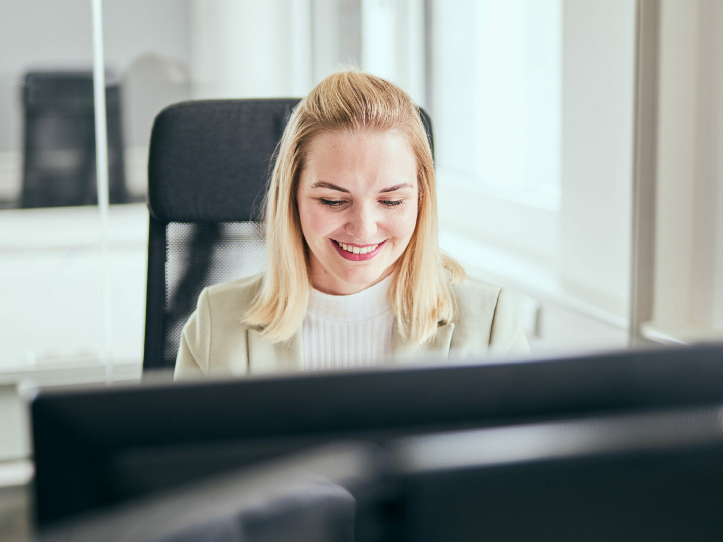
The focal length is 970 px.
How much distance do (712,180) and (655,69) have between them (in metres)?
0.28

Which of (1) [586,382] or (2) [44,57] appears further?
(2) [44,57]

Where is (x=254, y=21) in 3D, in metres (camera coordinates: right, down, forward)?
(-0.31, -0.73, 2.81)

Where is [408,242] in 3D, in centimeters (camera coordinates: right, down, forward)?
(7, -4, 145)

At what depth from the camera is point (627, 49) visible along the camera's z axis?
88.6 inches

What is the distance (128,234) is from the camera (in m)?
2.83

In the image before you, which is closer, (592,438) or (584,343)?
(592,438)

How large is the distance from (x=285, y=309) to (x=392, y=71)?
1.97m

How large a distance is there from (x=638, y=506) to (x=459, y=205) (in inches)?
109

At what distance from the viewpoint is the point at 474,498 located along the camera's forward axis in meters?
0.57

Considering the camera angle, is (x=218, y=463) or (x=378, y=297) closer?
(x=218, y=463)

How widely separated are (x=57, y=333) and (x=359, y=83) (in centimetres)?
174

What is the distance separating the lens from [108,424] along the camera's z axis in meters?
0.66

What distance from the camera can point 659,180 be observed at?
2171 mm

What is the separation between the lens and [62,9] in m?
2.67

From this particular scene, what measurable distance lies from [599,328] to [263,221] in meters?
1.01

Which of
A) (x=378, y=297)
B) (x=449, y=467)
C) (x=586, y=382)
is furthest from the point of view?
(x=378, y=297)

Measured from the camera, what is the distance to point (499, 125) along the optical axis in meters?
3.14

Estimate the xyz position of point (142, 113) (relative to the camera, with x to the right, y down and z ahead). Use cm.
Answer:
(-63, -45, 277)

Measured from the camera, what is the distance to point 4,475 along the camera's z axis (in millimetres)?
2873

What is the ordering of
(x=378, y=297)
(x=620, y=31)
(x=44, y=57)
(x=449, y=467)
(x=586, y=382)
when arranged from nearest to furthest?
(x=449, y=467) < (x=586, y=382) < (x=378, y=297) < (x=620, y=31) < (x=44, y=57)

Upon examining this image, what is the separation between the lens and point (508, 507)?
1.89 feet

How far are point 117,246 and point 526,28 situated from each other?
1.39m
